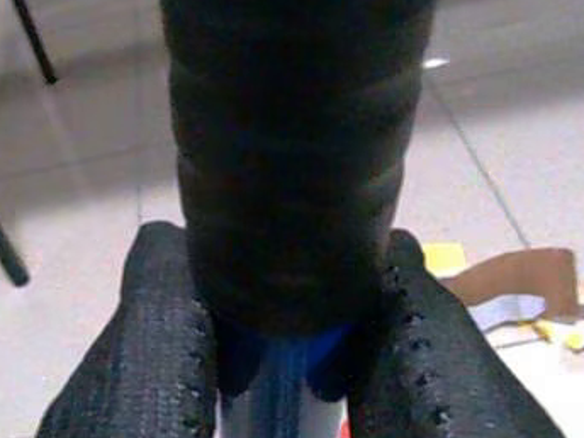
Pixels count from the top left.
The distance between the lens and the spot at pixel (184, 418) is 6 cm.
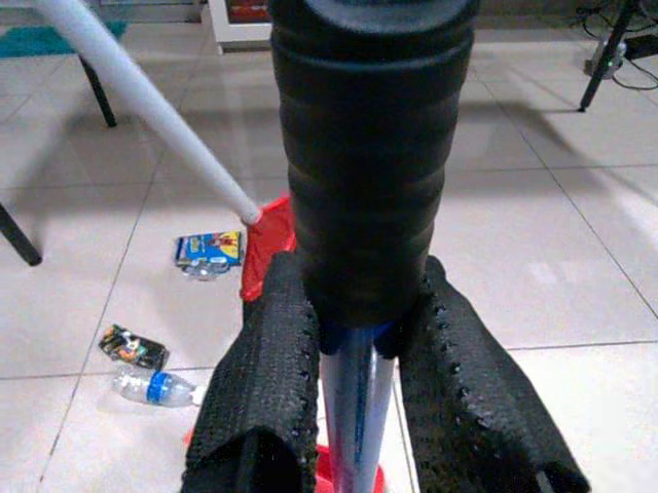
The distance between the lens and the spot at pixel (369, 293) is 7 cm.
